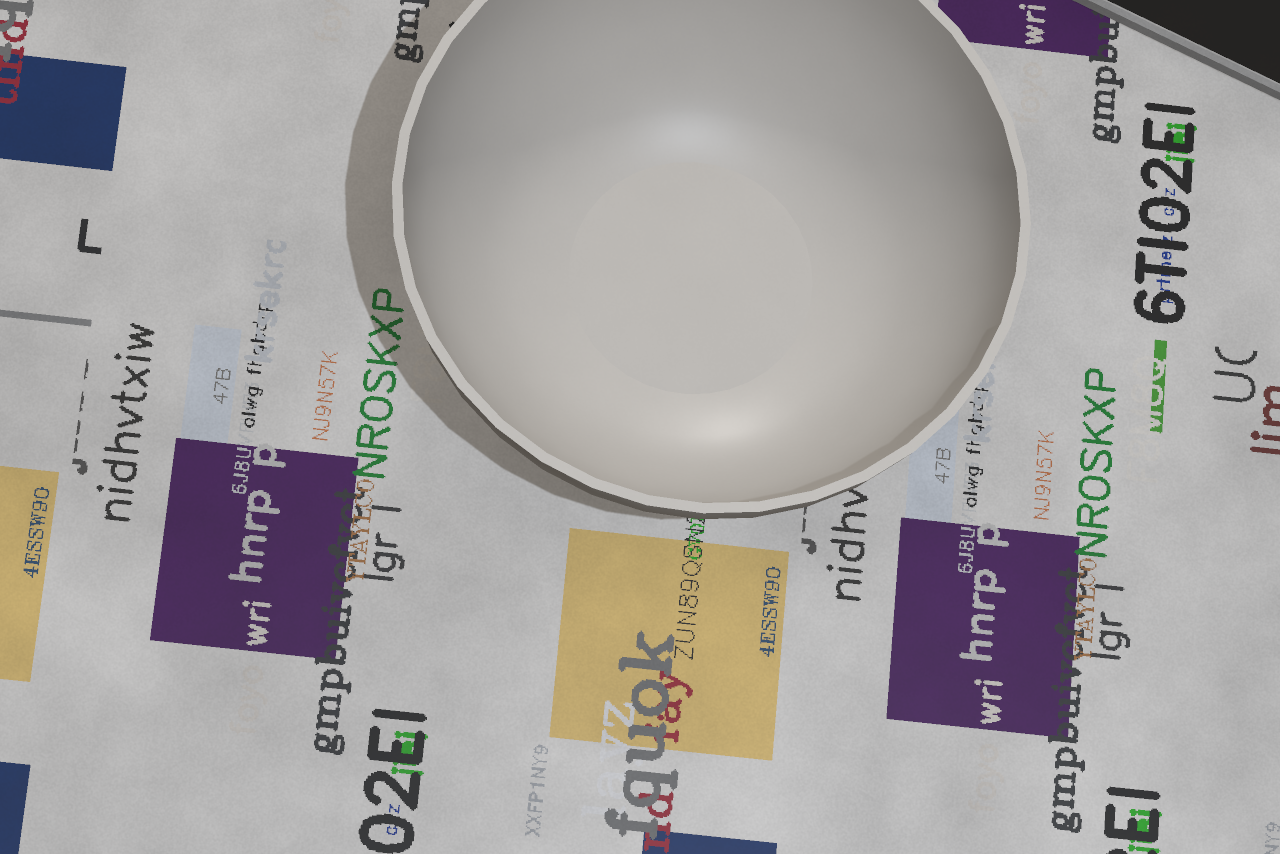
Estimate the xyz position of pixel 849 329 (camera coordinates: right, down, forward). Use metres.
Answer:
(0.063, -0.029, 1.174)

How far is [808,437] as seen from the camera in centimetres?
115.4

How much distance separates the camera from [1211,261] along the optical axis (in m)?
1.199

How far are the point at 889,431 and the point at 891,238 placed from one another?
0.071m

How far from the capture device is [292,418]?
1.159 metres

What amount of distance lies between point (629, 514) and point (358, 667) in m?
0.093

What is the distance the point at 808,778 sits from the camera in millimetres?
1142

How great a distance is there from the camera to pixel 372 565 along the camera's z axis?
114.9 centimetres

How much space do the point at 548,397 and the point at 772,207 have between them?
0.096 meters

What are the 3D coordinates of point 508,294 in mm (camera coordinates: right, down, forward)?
(-39, -40, 1164)

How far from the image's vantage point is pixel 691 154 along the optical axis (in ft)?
3.901

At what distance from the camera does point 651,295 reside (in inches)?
46.29

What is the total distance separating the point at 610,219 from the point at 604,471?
0.296 ft

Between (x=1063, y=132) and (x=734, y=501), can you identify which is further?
(x=1063, y=132)

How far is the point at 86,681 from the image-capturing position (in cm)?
113.2
